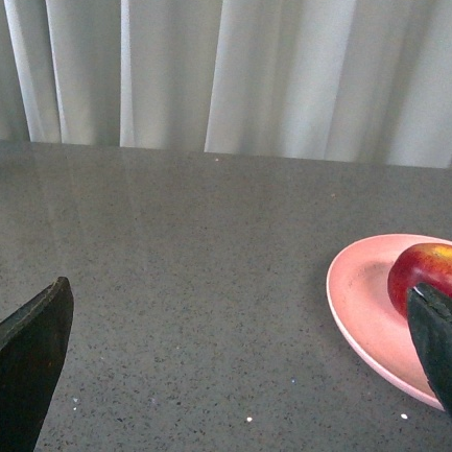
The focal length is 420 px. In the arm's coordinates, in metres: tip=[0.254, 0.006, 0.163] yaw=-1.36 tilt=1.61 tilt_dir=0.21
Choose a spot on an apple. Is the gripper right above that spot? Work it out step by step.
Apple: at (435, 274)
Where the gripper would land: below the picture
Offset right in the picture ≈ 0.207 m
Offset up in the picture ≈ 0.218 m
Picture right, in the arm's axes = (cos(yaw), sin(yaw)) = (cos(-1.36), sin(-1.36)) = (0.209, -0.978)
Picture up, in the arm's axes = (-sin(yaw), cos(yaw)) = (0.978, 0.209)
Move = offset right × picture right + offset up × picture up = 0.207 × (0.209, -0.978) + 0.218 × (0.978, 0.209) = (0.256, -0.157) m
Goal = tip + move = (0.254, 0.006) + (0.256, -0.157) = (0.510, -0.151) m
Distance to move = √(0.256² + (-0.157)²) = 0.300 m
Lined up (within 0.02 m)? 0.300 ≥ 0.02, so no
